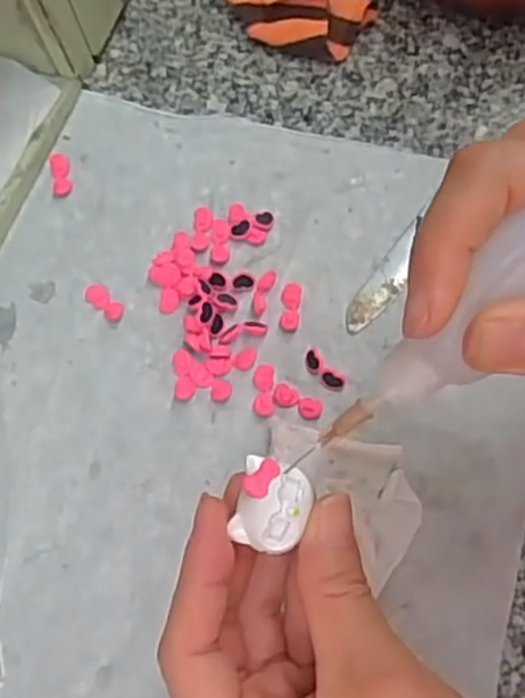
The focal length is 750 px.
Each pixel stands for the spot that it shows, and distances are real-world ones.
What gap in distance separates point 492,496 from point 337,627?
0.520ft

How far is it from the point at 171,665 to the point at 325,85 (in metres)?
0.33

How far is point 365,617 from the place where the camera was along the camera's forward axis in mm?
198

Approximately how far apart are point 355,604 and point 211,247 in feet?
0.75

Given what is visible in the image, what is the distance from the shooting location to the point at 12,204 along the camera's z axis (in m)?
0.40

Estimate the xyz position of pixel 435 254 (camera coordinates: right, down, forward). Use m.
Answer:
(0.041, -0.022, 0.174)

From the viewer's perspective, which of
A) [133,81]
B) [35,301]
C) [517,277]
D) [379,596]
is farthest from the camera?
[133,81]

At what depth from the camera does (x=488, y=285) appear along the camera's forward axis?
178mm

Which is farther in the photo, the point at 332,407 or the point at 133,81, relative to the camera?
the point at 133,81

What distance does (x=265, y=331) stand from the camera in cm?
36.6

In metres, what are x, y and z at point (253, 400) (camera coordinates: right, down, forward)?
(-0.004, 0.025, 0.357)

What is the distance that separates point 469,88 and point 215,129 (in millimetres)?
143

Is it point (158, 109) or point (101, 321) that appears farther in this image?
point (158, 109)

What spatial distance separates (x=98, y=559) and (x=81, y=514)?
2.2 centimetres

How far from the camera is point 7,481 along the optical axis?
13.77 inches

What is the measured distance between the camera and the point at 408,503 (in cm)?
33.0

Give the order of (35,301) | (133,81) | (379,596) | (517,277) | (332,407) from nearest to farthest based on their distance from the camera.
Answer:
1. (517,277)
2. (379,596)
3. (332,407)
4. (35,301)
5. (133,81)

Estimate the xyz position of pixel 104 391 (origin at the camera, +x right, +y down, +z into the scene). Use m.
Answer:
(-0.074, 0.020, 0.363)

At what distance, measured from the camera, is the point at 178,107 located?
426 millimetres

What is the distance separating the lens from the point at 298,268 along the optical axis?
37.9 cm

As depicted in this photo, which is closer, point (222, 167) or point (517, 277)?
point (517, 277)

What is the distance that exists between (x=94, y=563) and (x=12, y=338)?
4.66 inches

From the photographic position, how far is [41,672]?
1.050ft
